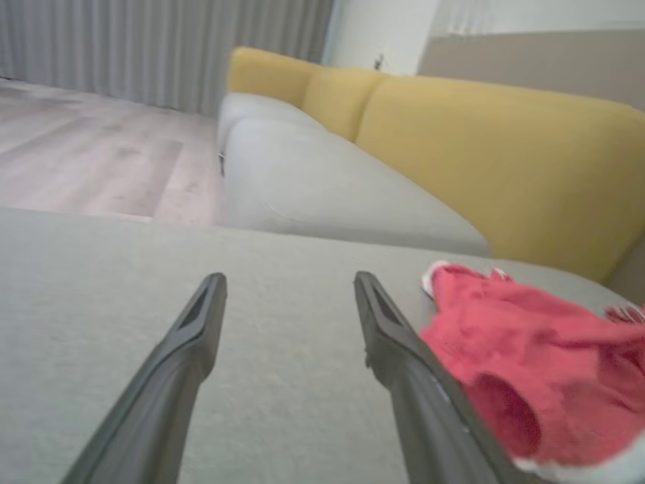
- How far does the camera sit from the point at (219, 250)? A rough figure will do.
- 350 mm
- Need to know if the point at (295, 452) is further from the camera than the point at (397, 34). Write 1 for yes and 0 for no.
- 0
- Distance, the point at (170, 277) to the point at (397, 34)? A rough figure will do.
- 2280 mm
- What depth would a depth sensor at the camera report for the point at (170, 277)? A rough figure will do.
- 280 mm
